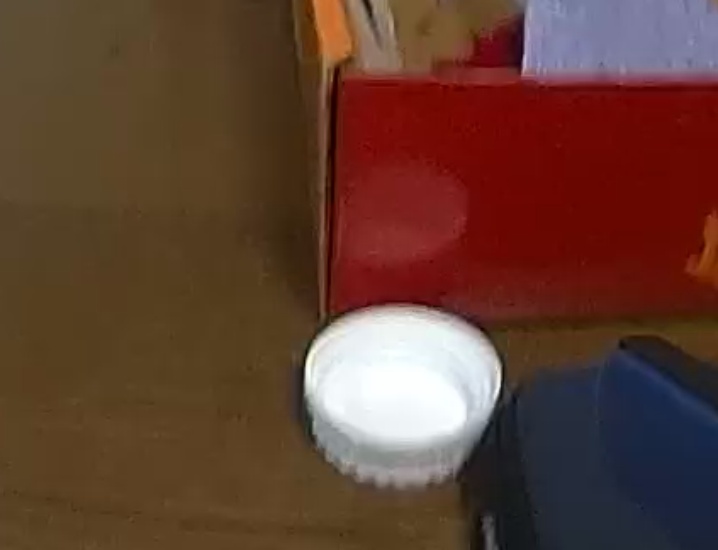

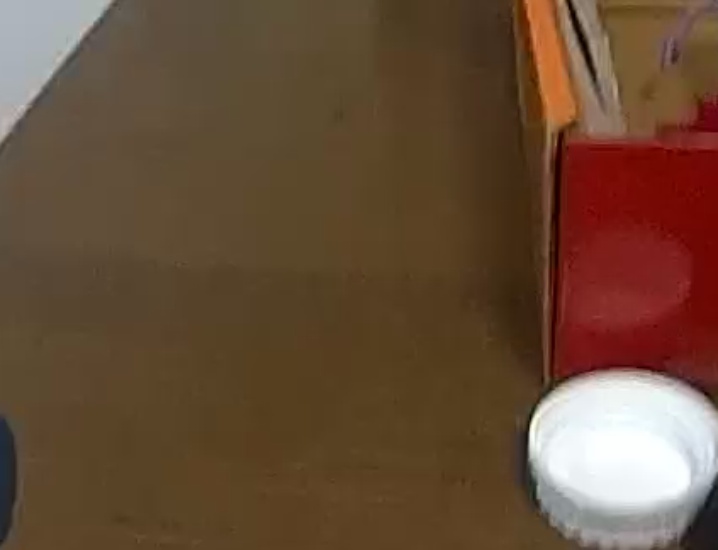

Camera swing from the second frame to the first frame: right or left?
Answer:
right
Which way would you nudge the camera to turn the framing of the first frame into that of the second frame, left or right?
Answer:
left
